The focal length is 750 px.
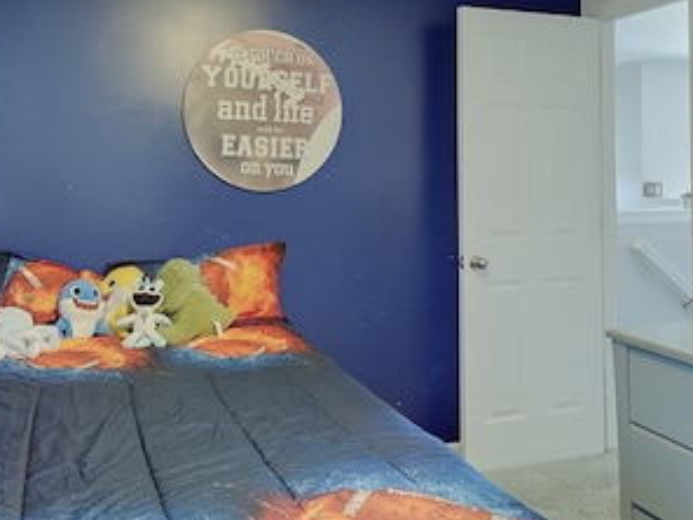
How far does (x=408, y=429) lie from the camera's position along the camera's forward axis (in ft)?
5.81

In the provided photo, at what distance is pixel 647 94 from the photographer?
582 cm

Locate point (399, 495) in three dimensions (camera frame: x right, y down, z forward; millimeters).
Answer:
(91, 413, 1418)

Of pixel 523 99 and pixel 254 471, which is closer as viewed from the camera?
pixel 254 471

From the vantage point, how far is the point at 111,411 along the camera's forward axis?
6.26 feet

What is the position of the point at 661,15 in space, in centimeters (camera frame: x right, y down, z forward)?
(176, -138, 416)

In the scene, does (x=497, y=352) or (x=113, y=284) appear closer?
(x=113, y=284)

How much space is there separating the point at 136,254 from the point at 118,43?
85 centimetres

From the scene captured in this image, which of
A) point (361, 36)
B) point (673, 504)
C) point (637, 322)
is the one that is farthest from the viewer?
point (637, 322)

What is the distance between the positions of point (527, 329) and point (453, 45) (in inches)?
51.4

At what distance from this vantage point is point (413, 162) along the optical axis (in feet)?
11.0

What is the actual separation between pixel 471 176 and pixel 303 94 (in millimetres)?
801

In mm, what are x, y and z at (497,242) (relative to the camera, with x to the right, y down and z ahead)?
(647, -89, 3292)

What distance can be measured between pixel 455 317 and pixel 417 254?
341mm

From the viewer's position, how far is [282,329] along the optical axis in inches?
111

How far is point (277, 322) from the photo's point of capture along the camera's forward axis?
2.91 metres

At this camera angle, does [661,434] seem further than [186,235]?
No

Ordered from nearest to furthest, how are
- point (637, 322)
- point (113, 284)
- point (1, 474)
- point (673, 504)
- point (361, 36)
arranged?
1. point (1, 474)
2. point (673, 504)
3. point (113, 284)
4. point (361, 36)
5. point (637, 322)

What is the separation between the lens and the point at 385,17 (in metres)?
3.24

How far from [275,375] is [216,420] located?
0.39 m

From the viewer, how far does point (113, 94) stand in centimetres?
288

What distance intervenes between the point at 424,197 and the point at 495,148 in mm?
380

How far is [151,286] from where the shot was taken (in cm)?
269
